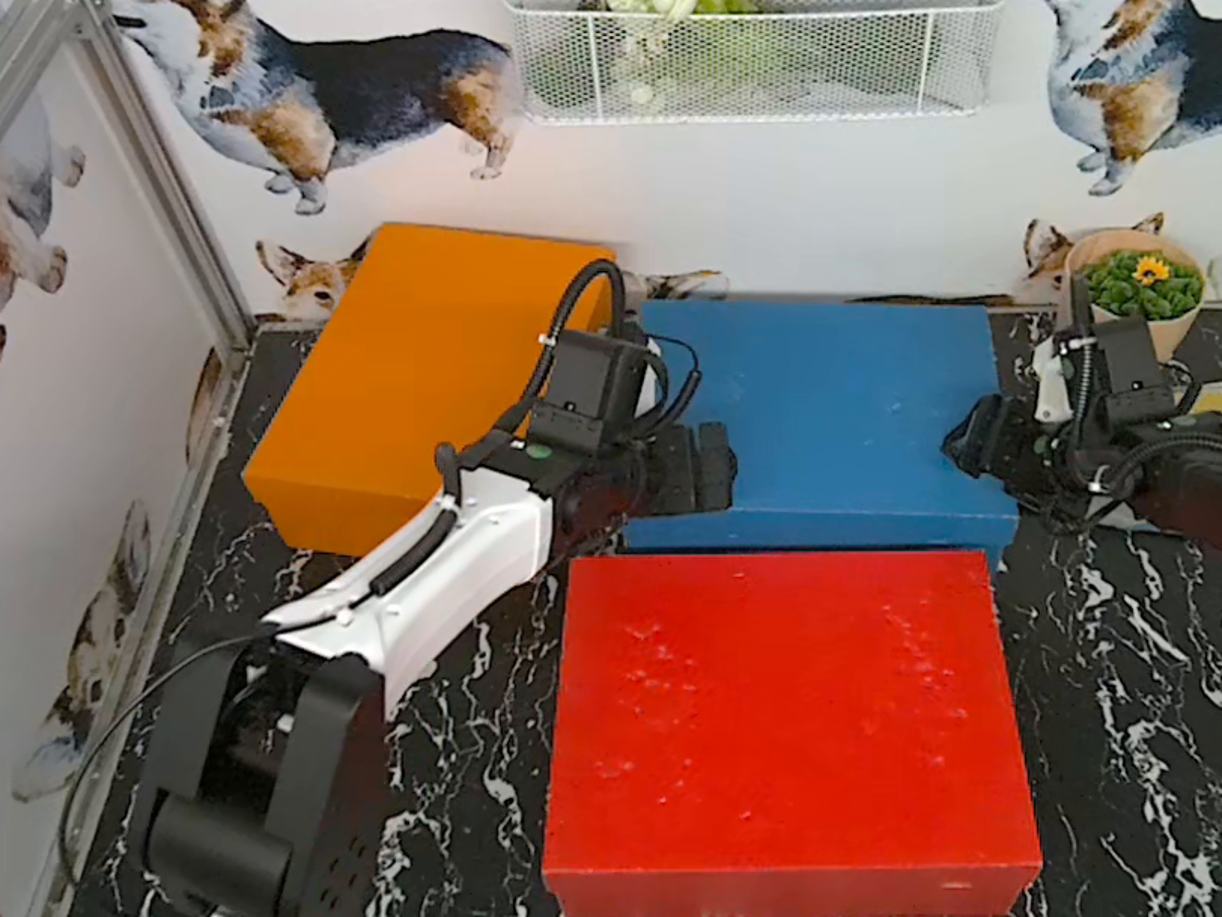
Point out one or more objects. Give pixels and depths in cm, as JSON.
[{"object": "red shoebox", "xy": [848, 735], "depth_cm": 79.2}, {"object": "white wire mesh basket", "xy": [610, 23], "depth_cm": 85.5}]
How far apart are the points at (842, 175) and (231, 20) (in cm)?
58.8
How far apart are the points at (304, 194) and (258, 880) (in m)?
0.837
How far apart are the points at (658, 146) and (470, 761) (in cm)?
60.8
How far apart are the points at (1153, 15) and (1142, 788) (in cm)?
67.8
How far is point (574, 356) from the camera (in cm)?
71.9
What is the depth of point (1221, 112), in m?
1.101
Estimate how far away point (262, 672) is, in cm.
51.3
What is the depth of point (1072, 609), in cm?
100.9
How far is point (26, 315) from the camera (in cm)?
86.2
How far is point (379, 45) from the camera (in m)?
1.030
